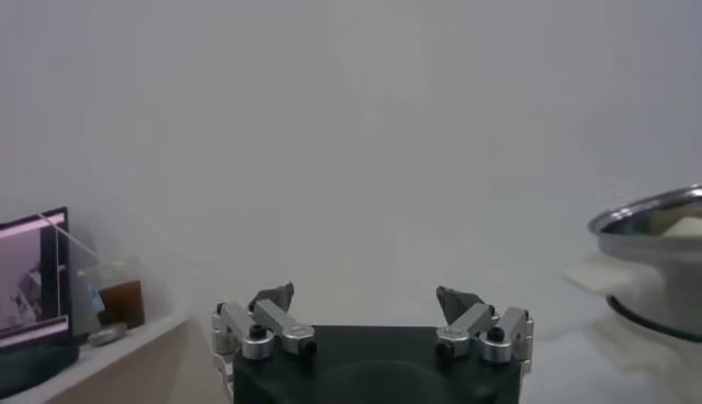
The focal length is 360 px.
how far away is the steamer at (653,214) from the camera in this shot 38.1 centimetres
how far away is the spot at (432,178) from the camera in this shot 64.5 centimetres
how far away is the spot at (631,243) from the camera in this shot 28.3 centimetres
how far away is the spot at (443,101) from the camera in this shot 64.4 centimetres
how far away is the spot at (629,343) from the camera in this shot 29.6 centimetres
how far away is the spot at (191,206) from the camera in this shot 69.2 centimetres
